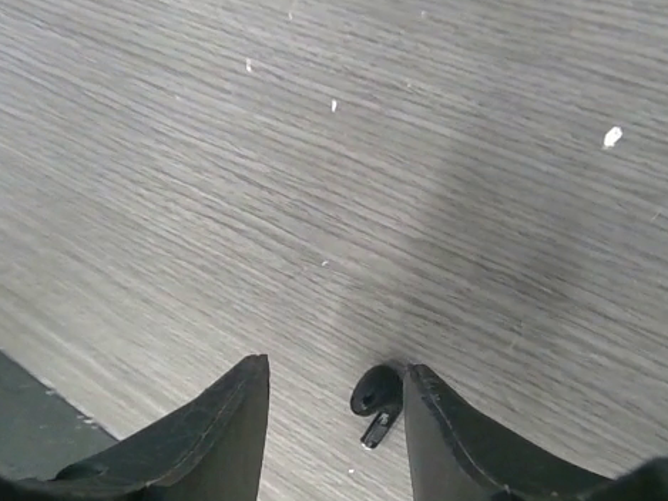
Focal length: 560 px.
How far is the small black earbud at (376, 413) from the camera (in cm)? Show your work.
Real span ≈ 2.8 cm
Opposite edges: (376, 366), (376, 446)
Span in the image = 446 - 366 = 80 px
Depth = focal length · real span / span in the image = 560 · 2.8 / 80 = 19.6 cm
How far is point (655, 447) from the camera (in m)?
0.15
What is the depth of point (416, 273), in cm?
17.1
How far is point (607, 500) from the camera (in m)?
0.04
